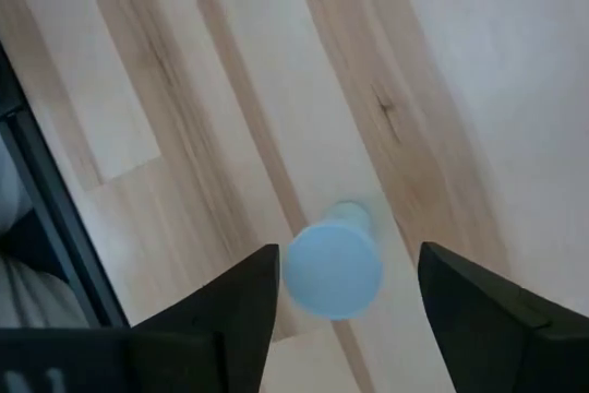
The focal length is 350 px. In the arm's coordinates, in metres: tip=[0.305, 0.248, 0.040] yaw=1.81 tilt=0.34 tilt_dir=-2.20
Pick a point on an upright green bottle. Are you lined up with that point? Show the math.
Upright green bottle: pixel (334, 268)
Going straight down, the gripper lands at: (349, 258)
Offset right in the picture ≈ -0.003 m
Offset up in the picture ≈ 0.002 m
Picture right, in the arm's axes = (cos(yaw), sin(yaw)) = (cos(1.81), sin(1.81)) = (-0.237, 0.972)
Picture up, in the arm's axes = (-sin(yaw), cos(yaw)) = (-0.972, -0.237)
Move = offset right · picture right + offset up · picture up = -0.003 · (-0.237, 0.972) + 0.002 · (-0.972, -0.237) = (-0.001, -0.003) m
New position = tip + move = (0.305, 0.248) + (-0.001, -0.003) = (0.304, 0.245) m
Distance to move = √((-0.001)² + (-0.003)²) = 0.003 m
Lined up (within 0.02 m)? 0.003 < 0.02, so yes
